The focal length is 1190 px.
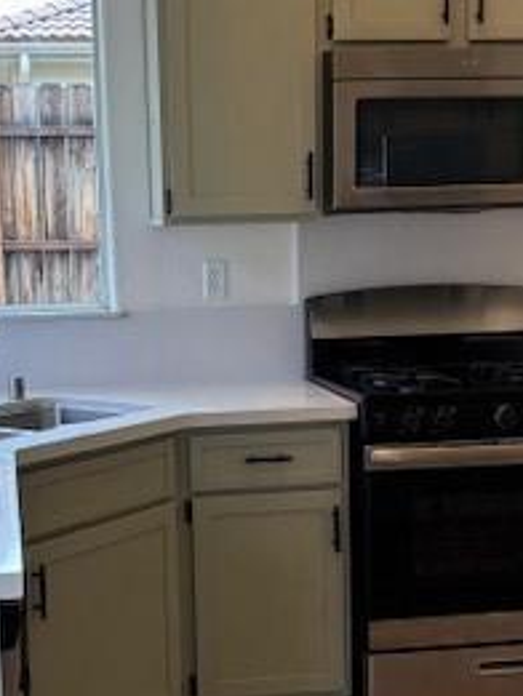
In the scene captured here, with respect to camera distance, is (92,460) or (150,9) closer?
(92,460)

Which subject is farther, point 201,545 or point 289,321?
point 289,321

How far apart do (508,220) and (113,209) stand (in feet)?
4.04

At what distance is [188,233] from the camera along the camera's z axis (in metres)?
3.61

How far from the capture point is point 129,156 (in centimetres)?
358

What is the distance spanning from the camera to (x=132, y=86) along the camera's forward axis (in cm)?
356

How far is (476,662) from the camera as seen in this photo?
3.20 meters

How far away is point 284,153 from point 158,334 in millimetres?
678

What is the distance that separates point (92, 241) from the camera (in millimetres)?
3661

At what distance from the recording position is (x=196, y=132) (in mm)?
3288

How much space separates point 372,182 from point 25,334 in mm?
1100

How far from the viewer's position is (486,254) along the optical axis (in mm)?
3797

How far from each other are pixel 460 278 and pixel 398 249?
0.22 meters

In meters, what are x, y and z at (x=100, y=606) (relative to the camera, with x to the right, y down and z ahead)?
(-0.39, 0.62, 2.82)

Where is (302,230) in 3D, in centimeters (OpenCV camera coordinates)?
(12, -35, 364)

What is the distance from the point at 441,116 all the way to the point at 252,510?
1.22 metres

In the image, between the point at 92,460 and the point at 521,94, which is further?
the point at 521,94

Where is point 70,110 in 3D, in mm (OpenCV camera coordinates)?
(-579, -714, 3625)

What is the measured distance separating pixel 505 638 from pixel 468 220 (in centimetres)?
131

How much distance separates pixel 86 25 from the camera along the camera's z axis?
3.63 meters

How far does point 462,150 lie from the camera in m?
3.40
